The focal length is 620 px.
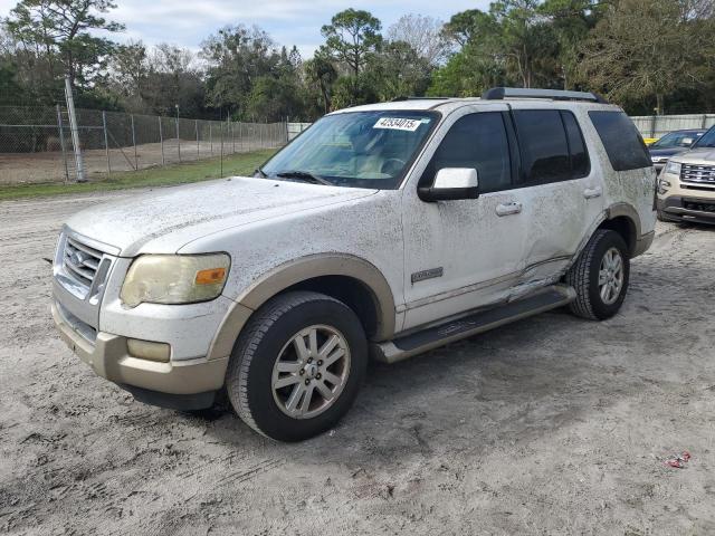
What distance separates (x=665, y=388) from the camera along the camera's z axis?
405 cm

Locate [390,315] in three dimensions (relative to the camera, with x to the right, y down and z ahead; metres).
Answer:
(0.19, 0.28, 3.61)

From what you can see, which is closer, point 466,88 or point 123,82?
point 466,88

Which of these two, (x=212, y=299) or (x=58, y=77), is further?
(x=58, y=77)

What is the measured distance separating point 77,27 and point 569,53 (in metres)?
39.7

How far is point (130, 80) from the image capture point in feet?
227

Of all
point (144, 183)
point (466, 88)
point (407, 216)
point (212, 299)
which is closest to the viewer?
point (212, 299)

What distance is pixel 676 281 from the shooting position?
6633 millimetres

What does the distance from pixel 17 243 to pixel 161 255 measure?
22.8 ft

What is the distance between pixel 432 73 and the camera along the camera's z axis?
76.8 meters

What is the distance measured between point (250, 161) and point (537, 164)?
26.7 metres

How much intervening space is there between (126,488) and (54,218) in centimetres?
961

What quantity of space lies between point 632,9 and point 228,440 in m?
46.7

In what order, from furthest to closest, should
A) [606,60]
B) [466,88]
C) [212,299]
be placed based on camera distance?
[466,88] > [606,60] > [212,299]

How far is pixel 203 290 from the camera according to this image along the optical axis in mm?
2898

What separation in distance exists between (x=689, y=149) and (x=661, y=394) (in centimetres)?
816

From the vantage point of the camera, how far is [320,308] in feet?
10.6

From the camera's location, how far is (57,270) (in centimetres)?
360

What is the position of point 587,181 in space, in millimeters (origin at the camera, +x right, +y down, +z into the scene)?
(1841, -694, 4941)

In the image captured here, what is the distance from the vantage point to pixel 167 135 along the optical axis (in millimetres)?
30578

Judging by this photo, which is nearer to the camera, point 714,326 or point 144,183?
point 714,326

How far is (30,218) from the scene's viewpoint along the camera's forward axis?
37.3 feet

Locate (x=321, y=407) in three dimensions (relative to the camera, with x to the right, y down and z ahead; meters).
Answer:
(-0.20, 0.76, 3.38)
